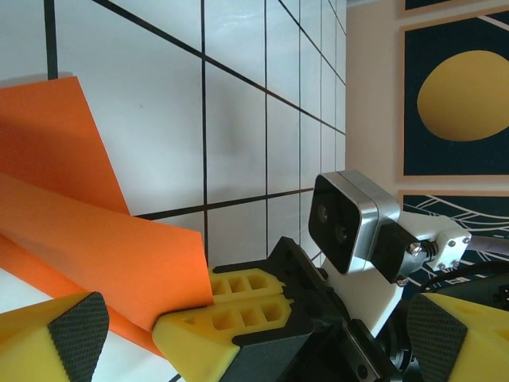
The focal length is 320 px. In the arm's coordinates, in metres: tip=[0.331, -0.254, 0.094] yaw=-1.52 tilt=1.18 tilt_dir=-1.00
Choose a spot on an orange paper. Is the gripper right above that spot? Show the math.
Orange paper: at (147, 267)
Going straight down, the gripper lands at: (106, 282)
Error right in the picture: about 0.009 m
Error up in the picture: about 0.006 m
Picture right, in the arm's axes = (cos(yaw), sin(yaw)) = (cos(-1.52), sin(-1.52)) = (0.051, -0.999)
Picture up, in the arm's axes = (-sin(yaw), cos(yaw)) = (0.999, 0.051)
Move = error right * picture right + error up * picture up = 0.009 * (0.051, -0.999) + 0.006 * (0.999, 0.051) = (0.006, -0.009) m
Goal = tip + move = (0.331, -0.254) + (0.006, -0.009) = (0.337, -0.263) m
Distance to move = sqrt(0.006^2 + (-0.009)^2) = 0.011 m
Lined up (within 0.02 m)? 0.011 < 0.02, so yes
